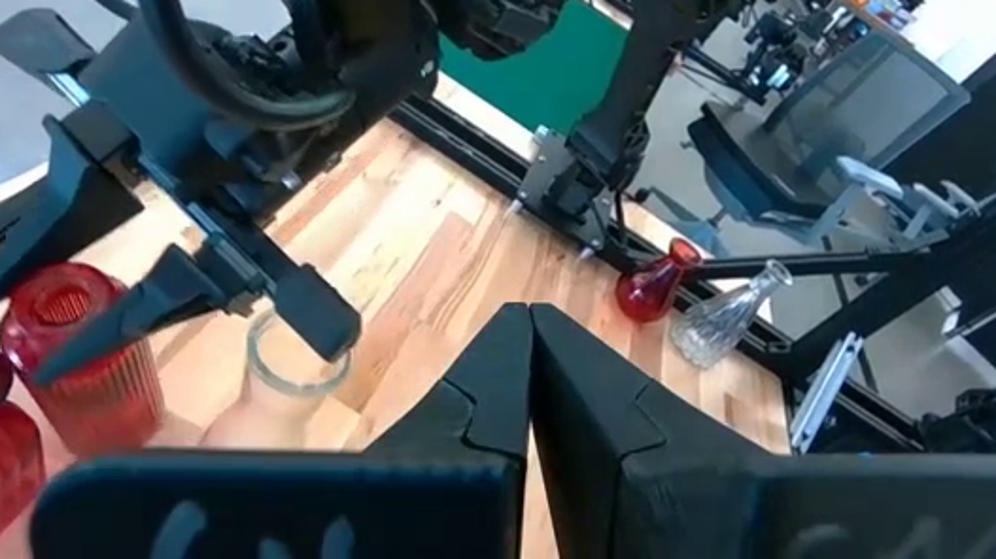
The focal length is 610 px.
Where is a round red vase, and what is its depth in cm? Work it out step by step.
Location: (649, 286)
Edge pixels: (621, 310), (701, 255)
Size in the image = √((701 − 621)² + (310 − 255)²) = 97 px
Actual size ≈ 11.0 cm
Depth = focal length × actual size ÷ size in the image = 610 × 11.0 ÷ 97 = 69.2 cm
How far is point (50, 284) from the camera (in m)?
0.241
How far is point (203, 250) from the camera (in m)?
0.231
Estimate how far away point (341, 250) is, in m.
0.578
